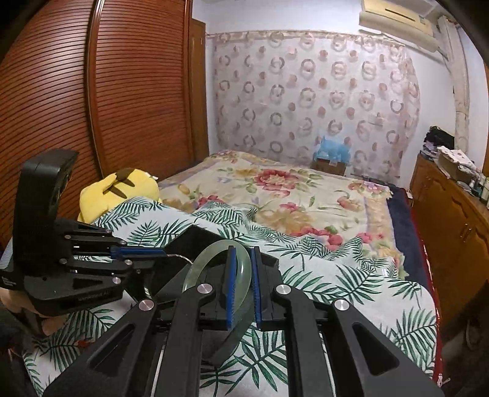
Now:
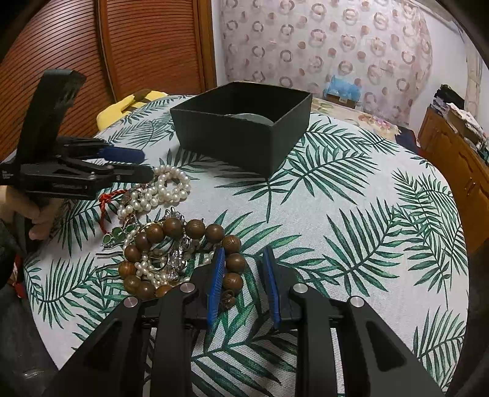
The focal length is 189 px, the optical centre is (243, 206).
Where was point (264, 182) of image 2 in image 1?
[215, 370]
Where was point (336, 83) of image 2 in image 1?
[326, 145]
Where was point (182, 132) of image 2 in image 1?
hidden
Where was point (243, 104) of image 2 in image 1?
hidden
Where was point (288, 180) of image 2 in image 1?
[238, 369]
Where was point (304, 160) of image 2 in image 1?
[260, 341]
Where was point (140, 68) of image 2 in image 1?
[127, 137]
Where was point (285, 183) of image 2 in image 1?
[235, 372]
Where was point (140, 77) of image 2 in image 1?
[126, 147]
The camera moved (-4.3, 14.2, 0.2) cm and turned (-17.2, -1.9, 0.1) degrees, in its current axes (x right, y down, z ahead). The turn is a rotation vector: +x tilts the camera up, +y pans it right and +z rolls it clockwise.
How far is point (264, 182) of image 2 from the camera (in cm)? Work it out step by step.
Same point in image 1: (215, 370)
Lens distortion: too large to triangulate
Estimated depth ≈ 17.7 cm
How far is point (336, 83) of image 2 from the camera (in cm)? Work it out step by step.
Same point in image 1: (326, 145)
Lens distortion: too large to triangulate
Estimated depth ≈ 145.0 cm
